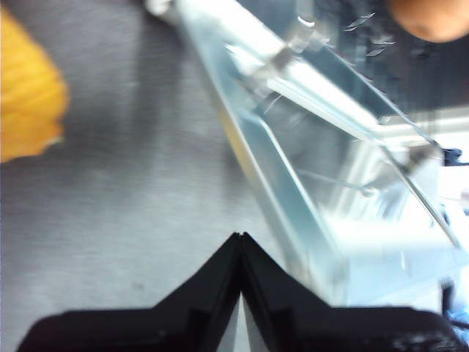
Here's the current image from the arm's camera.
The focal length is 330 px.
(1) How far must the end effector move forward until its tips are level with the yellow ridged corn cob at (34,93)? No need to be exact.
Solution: Looks like 3 centimeters.
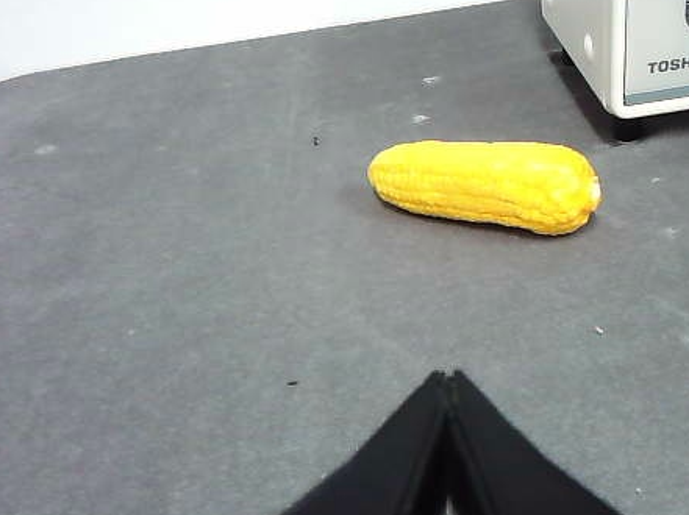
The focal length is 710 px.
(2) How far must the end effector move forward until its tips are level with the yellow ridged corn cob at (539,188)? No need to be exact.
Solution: Looks like 23 centimeters.
